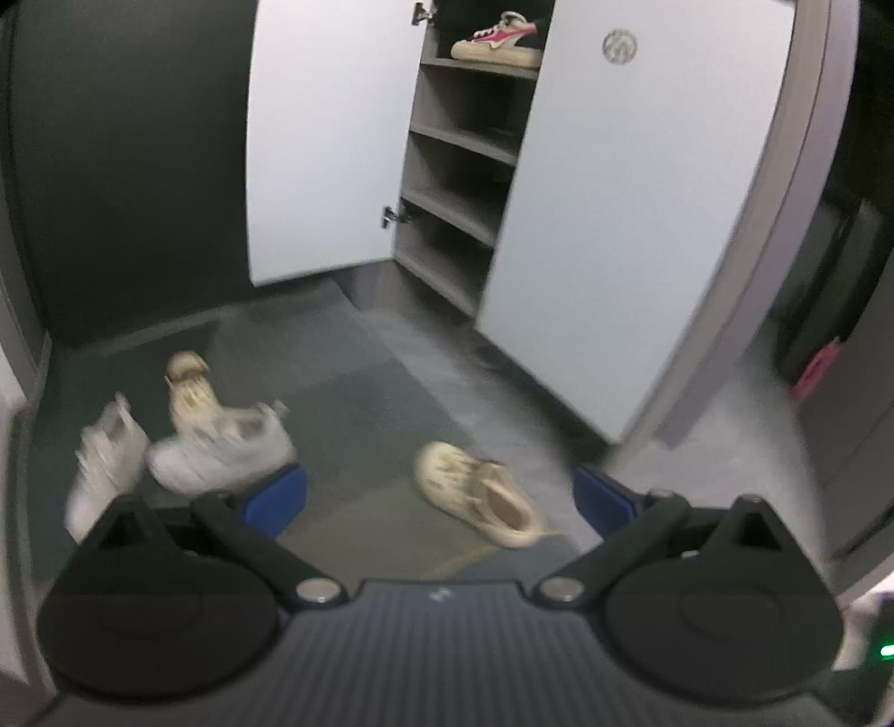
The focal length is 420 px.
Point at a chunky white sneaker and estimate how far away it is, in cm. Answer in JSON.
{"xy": [476, 490], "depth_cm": 68.1}
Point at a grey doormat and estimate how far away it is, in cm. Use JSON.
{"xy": [358, 420], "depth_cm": 87.3}
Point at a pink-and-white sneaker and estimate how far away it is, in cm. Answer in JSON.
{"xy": [495, 43], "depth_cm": 61.8}
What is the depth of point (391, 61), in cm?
74.2
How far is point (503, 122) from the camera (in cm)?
103.3
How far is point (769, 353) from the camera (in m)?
1.535
